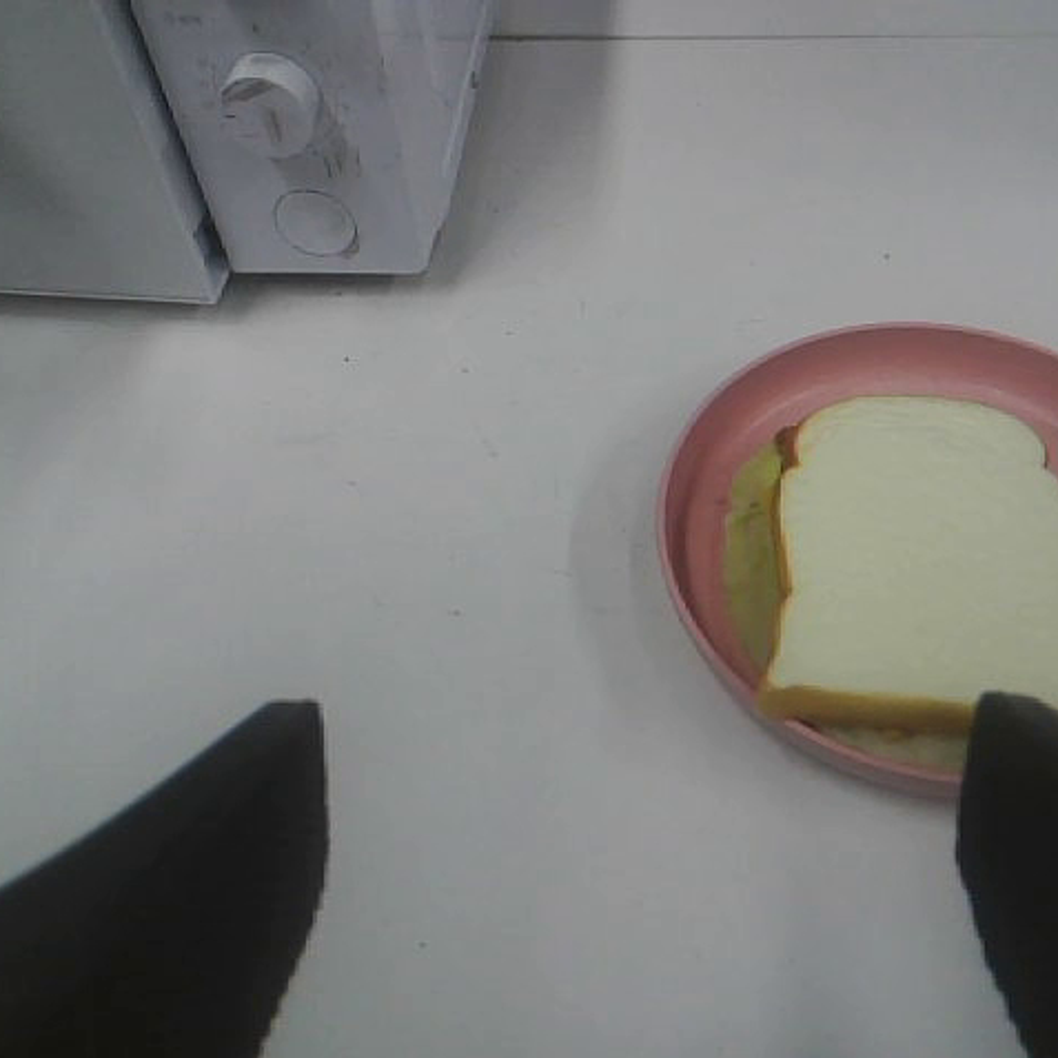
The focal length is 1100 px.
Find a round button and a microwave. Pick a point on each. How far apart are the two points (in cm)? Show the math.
Round button: at (316, 222), depth: about 50.0 cm
Microwave: at (138, 149), depth: about 47.3 cm
Gap in the image plane: about 7.1 cm
Depth gap = 50.0 - 47.3 = 2.7 cm
Distance = sqrt(gap in the image plane^2 + depth gap^2) = sqrt(7.1^2 + 2.7^2) = 7.6 cm
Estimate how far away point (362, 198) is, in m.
0.489
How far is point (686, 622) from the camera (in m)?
0.372
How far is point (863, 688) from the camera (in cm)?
34.1
